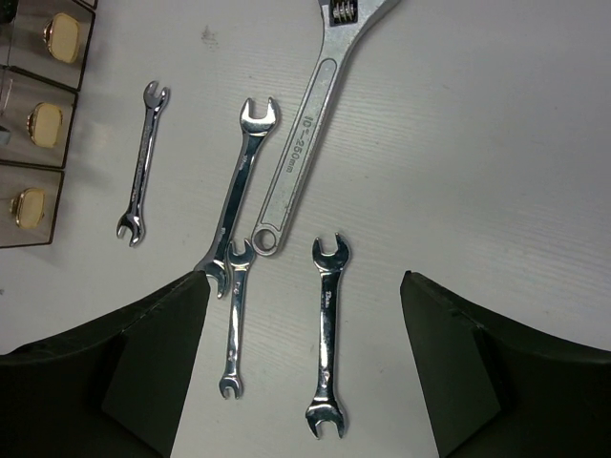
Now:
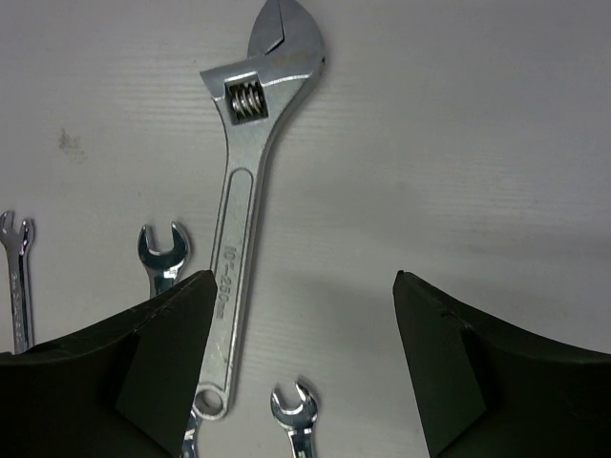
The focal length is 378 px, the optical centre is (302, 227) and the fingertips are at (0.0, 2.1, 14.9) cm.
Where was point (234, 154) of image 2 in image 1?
[326, 48]
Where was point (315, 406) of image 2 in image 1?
[347, 254]
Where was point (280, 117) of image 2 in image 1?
[366, 24]
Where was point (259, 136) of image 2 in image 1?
[347, 36]
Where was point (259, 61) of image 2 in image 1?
out of view
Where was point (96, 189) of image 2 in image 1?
[220, 70]
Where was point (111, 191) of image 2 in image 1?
[230, 72]
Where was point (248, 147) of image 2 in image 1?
[338, 44]
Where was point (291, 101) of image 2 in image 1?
[376, 12]
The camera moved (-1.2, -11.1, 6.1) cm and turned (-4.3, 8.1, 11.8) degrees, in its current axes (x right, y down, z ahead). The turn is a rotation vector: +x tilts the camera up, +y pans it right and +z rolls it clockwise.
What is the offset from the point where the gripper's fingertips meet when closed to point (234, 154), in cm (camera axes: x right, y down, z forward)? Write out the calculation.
Match in image 1: (326, 48)
Lens distortion: small
Corrected for the turn = (326, 48) rotated by (4.3, -8.1, -11.8) degrees = (231, 15)
Shift in y = 15 - 154 = -139 px
Pixels from centre = 15 - 227 = -212 px
Depth = (focal length * move down - pixels from centre * move ahead) / shift = (378 * (-11.1) - (-212) * 6.1) / (-139) = (-4195.8 - (-1293.2)) / (-139) = -2902.6 / (-139) = 20.9 cm
Right of the camera = (x - centre x) * depth / focal length = (234 - 302) * 20.9 / 378 = -3.8 cm
Down from the camera = (y - centre y) * depth / focal length = (154 - 227) * 20.9 / 378 = -4.0 cm
From the fingertips = (right, down, depth) - fingertips = (-3.8, -4.0, 20.9) - (0.0, 2.1, 14.9) = (-3.8, -6.1, 6.0) cm
Between the fingers? no
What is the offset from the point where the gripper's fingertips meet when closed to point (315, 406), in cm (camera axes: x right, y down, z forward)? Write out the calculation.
Match in image 1: (347, 254)
Lens distortion: small
Corrected for the turn = (347, 254) rotated by (4.3, -8.1, -11.8) degrees = (295, 221)
Shift in y = 221 - 406 = -185 px
Pixels from centre = 221 - 227 = -6 px
Depth = (focal length * move down - pixels from centre * move ahead) / shift = (378 * (-11.1) - (-6) * 6.1) / (-185) = (-4195.8 - (-36.6)) / (-185) = -4159.2 / (-185) = 22.5 cm
Right of the camera = (x - centre x) * depth / focal length = (315 - 302) * 22.5 / 378 = 0.8 cm
Down from the camera = (y - centre y) * depth / focal length = (406 - 227) * 22.5 / 378 = 10.7 cm
From the fingertips = (right, down, depth) - fingertips = (0.8, 10.7, 22.5) - (0.0, 2.1, 14.9) = (0.8, 8.6, 7.6) cm
Between the fingers? no
